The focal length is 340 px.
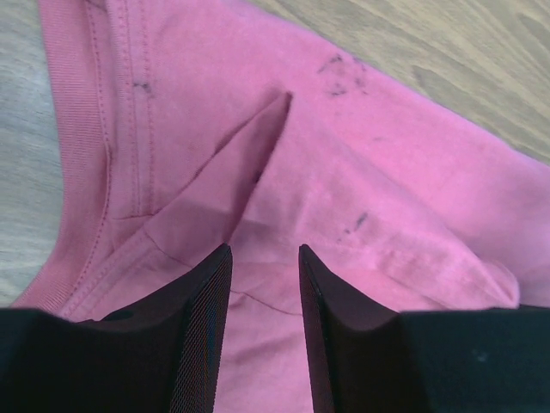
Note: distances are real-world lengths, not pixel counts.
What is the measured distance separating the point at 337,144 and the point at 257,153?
0.044 metres

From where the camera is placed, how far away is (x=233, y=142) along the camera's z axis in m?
0.156

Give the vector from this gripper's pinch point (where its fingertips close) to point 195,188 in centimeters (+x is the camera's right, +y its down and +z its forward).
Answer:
(-3.2, -2.7, 0.5)

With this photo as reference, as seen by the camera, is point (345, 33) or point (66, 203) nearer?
point (66, 203)

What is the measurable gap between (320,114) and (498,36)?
0.143 metres

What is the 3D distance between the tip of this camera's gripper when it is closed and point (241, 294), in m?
0.043

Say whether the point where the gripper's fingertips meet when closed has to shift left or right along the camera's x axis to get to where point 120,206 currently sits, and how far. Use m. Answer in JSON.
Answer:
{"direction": "left", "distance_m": 0.063}

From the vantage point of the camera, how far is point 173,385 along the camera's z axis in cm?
6.9

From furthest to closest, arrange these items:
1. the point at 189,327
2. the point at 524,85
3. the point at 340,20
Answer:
the point at 524,85 → the point at 340,20 → the point at 189,327

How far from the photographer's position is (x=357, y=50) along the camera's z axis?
0.182 metres

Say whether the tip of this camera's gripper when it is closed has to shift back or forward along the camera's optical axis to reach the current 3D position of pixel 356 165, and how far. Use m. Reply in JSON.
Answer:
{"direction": "forward", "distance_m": 0.030}

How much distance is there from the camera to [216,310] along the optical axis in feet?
0.368

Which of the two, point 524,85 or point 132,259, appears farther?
point 524,85

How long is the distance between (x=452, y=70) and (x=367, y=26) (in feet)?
0.222

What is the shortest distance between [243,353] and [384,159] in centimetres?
13.5

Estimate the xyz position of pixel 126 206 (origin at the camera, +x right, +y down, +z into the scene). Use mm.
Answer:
(-67, -2, 148)

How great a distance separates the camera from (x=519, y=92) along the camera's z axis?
234mm

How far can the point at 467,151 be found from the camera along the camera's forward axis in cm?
21.3

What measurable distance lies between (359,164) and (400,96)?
4.6cm

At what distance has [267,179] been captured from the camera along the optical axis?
0.536 feet

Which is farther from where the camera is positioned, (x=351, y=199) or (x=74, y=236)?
(x=351, y=199)

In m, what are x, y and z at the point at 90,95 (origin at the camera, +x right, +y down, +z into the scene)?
(-0.079, -0.049, 0.140)

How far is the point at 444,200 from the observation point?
0.220 metres

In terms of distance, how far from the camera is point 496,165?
224 mm

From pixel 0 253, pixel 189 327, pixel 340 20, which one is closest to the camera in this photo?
pixel 189 327

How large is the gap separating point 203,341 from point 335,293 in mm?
40

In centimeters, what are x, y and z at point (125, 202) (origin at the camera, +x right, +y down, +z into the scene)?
(-6.7, -0.4, 14.8)
